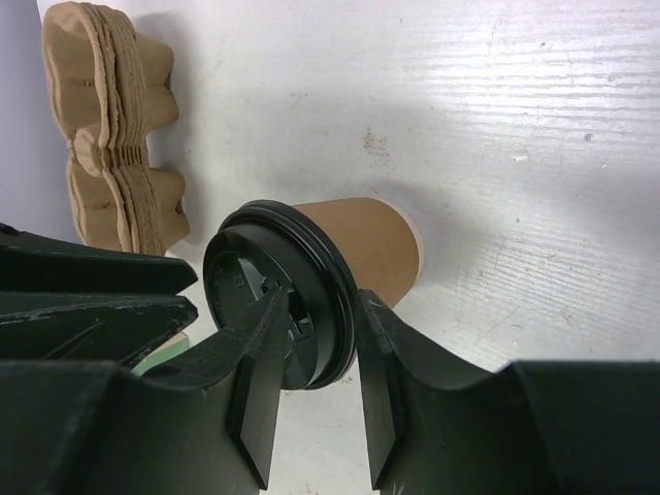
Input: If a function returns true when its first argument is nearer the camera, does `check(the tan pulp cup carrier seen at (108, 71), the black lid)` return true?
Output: No
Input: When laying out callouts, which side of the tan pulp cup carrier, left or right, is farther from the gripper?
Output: Left
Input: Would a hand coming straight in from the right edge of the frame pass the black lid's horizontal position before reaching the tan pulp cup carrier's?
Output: Yes
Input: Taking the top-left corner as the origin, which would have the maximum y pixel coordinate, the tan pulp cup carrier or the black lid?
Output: The black lid
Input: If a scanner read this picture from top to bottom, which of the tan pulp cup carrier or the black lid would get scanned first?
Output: The tan pulp cup carrier
